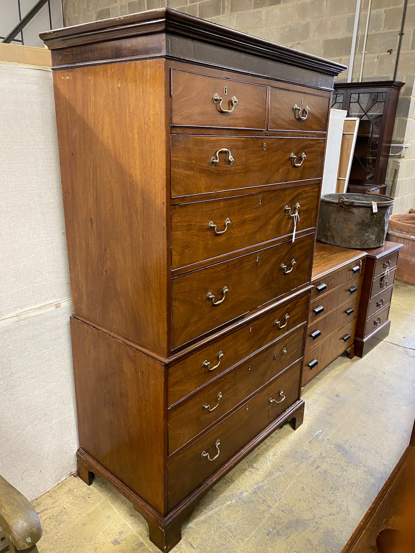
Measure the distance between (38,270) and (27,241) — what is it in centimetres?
11

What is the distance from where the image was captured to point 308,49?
4.66 m

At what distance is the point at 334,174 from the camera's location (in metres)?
3.40

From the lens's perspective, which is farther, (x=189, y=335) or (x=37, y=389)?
(x=37, y=389)

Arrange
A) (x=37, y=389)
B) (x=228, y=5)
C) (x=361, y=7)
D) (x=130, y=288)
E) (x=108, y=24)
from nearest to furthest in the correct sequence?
(x=108, y=24), (x=130, y=288), (x=37, y=389), (x=361, y=7), (x=228, y=5)

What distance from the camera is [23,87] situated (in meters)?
1.36

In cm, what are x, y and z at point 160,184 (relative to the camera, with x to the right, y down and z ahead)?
(-13, -25, 116)

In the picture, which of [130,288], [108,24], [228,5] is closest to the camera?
[108,24]

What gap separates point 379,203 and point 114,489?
225 cm

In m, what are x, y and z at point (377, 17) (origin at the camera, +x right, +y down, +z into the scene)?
(1.68, -2.56, 4.22)

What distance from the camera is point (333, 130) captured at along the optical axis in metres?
3.17

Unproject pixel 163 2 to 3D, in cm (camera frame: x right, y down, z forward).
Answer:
(-58, -362, 566)

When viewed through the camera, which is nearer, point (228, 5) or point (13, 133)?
point (13, 133)

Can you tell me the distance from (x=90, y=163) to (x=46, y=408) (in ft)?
3.19

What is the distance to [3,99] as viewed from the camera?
1.33m

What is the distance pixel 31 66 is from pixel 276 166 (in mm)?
883

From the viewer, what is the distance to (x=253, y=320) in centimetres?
169

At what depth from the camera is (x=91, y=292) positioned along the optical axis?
1.51m

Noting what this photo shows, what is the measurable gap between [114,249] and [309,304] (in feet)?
3.70

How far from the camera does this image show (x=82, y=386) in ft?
5.53

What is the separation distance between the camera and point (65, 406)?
1.74 metres

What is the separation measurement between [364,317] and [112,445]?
1959 millimetres
